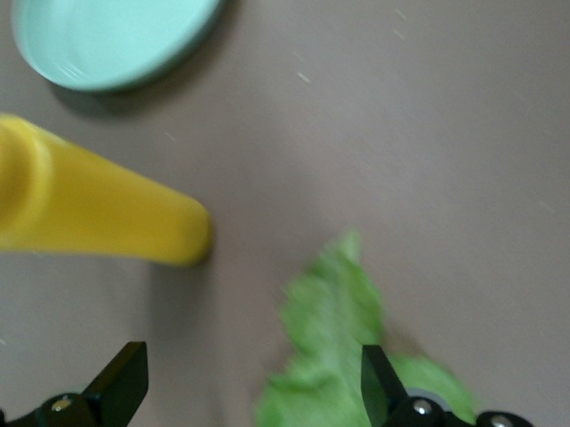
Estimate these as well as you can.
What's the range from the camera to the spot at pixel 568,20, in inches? That's 8.7 inches.
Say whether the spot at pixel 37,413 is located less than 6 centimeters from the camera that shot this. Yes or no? no
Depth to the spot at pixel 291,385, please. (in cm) Maybe 19.8 centimeters.
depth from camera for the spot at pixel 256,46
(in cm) It's roughly 27.8 centimeters from the lens.
